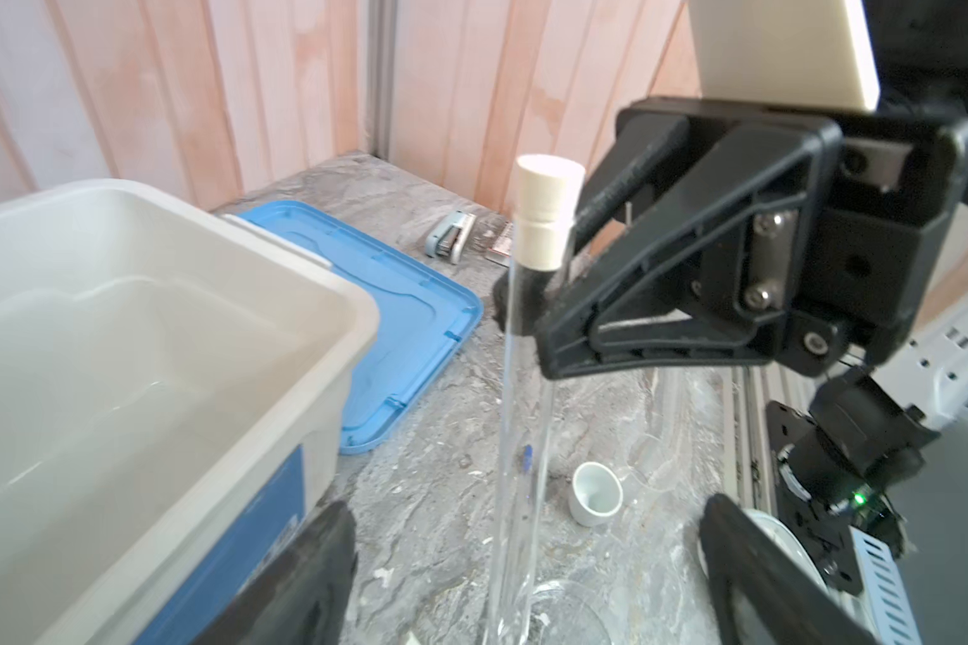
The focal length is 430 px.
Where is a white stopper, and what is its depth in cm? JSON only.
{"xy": [549, 176], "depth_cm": 8.9}
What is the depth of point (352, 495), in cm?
35.0
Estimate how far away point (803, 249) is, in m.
0.116
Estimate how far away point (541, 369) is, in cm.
10.3
